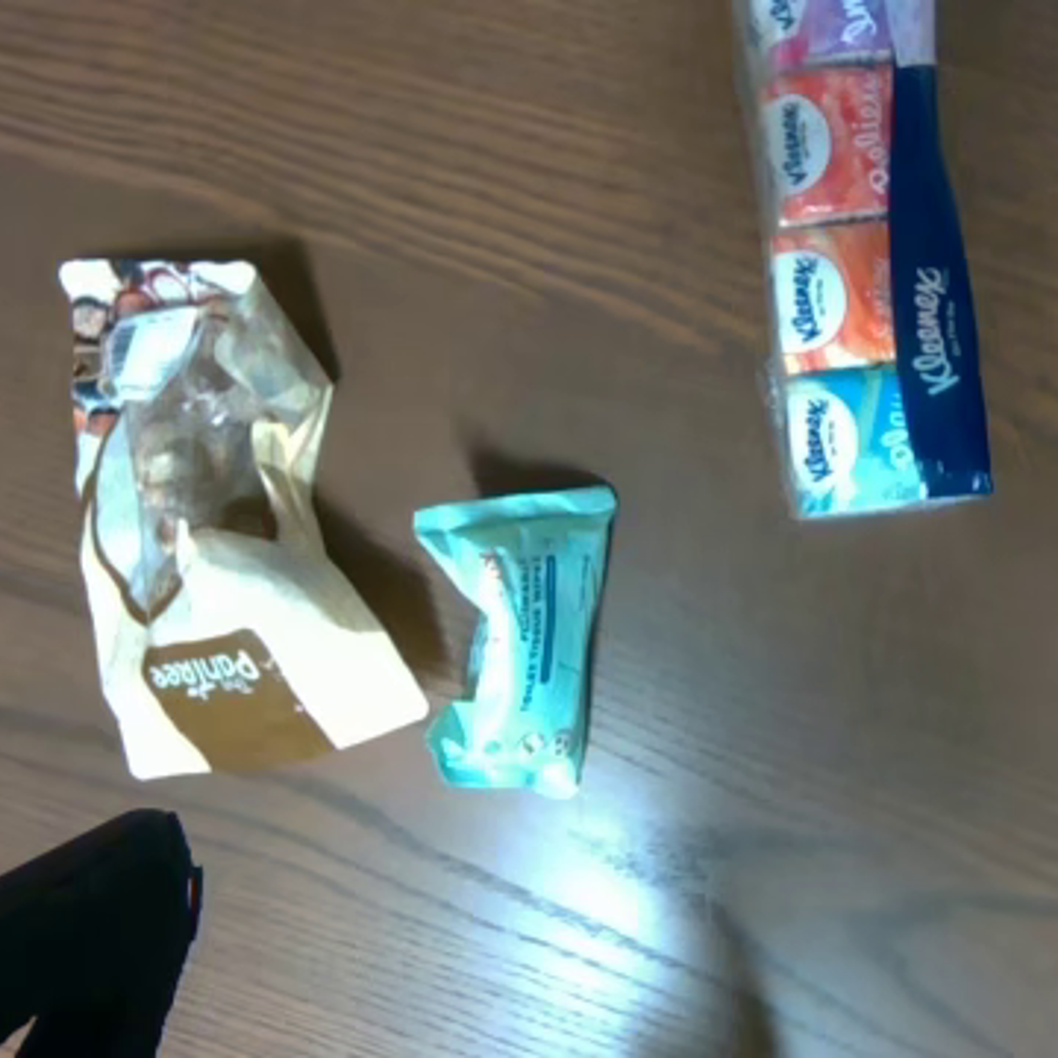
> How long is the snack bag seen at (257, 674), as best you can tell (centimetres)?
About 22.6 centimetres, I think.
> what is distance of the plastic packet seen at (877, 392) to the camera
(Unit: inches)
I'd say 13.6 inches.
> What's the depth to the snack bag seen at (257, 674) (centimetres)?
The depth is 38.0 centimetres.
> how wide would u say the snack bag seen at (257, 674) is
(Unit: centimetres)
Looks like 10.8 centimetres.
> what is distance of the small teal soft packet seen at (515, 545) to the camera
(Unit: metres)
0.368 metres.
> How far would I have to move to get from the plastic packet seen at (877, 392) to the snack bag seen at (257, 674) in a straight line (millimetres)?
I get 264 millimetres.
